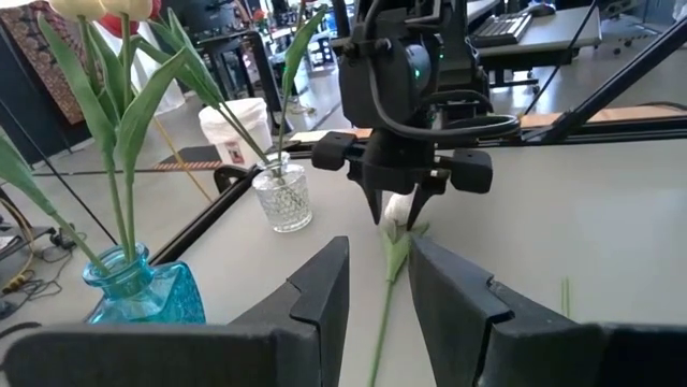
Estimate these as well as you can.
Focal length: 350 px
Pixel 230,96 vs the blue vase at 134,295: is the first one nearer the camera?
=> no
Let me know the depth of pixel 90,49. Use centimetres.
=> 23.4 cm.
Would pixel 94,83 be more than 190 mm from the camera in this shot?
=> yes
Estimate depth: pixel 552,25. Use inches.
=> 40.9 in, roughly.
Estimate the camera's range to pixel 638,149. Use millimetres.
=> 475 mm or so.
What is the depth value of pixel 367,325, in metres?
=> 0.320 m.
